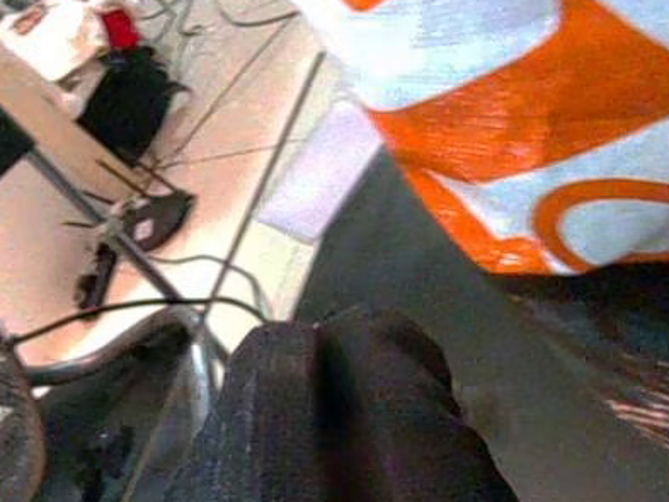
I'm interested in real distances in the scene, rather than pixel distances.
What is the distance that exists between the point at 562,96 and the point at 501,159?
1.19 inches

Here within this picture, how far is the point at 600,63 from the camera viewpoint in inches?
5.91

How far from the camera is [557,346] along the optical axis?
0.228 metres

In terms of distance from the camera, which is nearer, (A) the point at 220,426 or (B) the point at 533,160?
(A) the point at 220,426

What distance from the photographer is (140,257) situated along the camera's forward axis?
2.201 feet

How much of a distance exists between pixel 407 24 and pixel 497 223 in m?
0.084

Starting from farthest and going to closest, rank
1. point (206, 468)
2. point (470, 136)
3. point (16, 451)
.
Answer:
point (16, 451)
point (470, 136)
point (206, 468)

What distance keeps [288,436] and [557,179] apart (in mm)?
145

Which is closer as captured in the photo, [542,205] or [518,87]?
[518,87]

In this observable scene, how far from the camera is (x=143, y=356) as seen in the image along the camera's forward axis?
63.1 cm

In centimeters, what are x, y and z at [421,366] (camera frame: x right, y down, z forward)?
(1.0, 1.3, 7.9)

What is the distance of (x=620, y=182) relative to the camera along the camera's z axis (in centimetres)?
18.4

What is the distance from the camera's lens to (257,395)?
0.069m

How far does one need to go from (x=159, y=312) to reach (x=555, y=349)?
1.570ft

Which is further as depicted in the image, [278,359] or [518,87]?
[518,87]

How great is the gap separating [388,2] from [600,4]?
0.043 meters

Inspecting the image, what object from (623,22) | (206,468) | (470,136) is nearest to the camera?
(206,468)

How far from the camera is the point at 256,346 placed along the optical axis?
0.265 feet

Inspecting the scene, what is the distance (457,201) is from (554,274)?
0.160 ft

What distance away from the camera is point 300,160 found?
35.8 centimetres

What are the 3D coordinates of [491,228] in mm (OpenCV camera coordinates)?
(49, -7, 225)

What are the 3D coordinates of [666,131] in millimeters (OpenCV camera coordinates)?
(73, -26, 163)

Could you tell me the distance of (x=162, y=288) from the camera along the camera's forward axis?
0.661 metres
